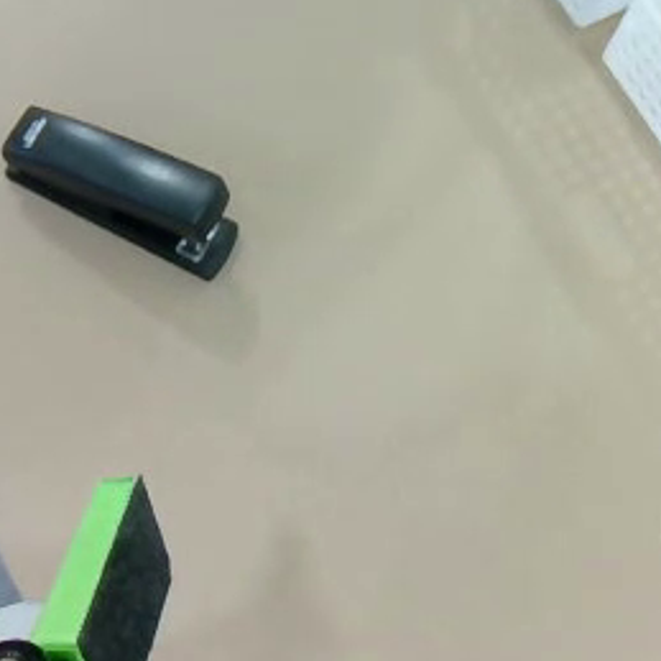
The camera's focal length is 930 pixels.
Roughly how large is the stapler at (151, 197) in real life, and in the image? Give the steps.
Physical size ≈ 12.1 cm
Edge pixels: (14, 129), (235, 239)
Size in pixels = √((235 − 14)² + (239 − 129)²) = 247 px
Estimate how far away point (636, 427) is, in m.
0.47
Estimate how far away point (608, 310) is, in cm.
48.6
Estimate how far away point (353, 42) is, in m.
0.52
